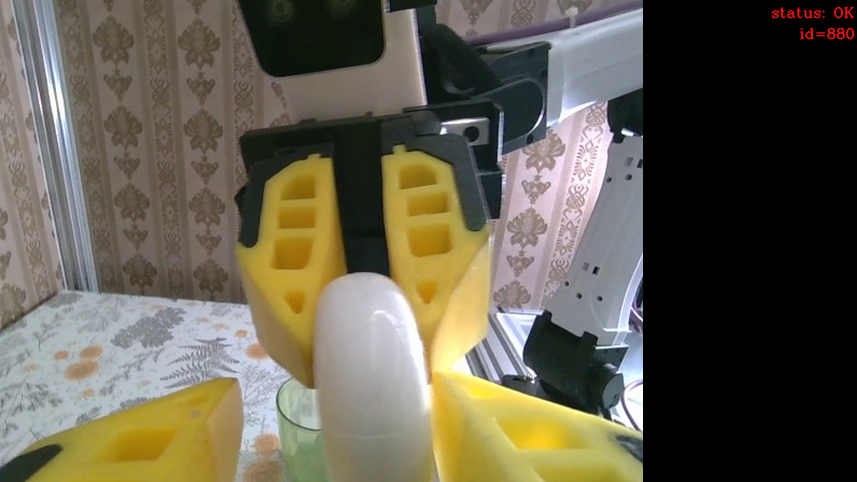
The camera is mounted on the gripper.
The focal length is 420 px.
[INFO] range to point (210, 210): 75.7 centimeters
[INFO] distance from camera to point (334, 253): 11.4 centimeters
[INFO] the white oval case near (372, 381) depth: 7.0 centimeters
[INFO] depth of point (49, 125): 70.2 centimeters
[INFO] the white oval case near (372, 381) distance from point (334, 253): 4.8 centimeters
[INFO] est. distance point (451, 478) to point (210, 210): 72.4 centimeters
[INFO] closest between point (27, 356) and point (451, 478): point (451, 478)
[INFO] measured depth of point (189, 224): 77.0 centimeters
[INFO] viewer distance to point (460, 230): 10.3 centimeters
